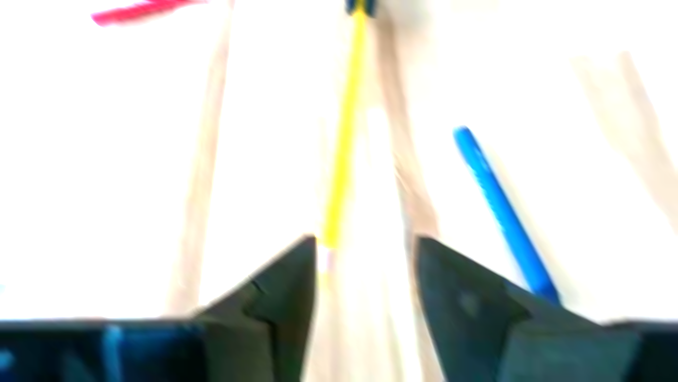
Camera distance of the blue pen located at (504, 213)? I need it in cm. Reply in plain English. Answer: The depth is 14 cm.
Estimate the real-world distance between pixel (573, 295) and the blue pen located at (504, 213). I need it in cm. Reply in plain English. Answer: Roughly 4 cm.
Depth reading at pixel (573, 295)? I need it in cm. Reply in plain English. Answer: The camera is 13 cm from pixel (573, 295).
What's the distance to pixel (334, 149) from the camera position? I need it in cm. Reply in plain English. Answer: Depth: 17 cm.
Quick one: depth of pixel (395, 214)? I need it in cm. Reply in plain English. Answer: I'd estimate 15 cm.
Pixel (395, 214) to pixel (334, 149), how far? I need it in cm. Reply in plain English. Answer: It comes to 5 cm.
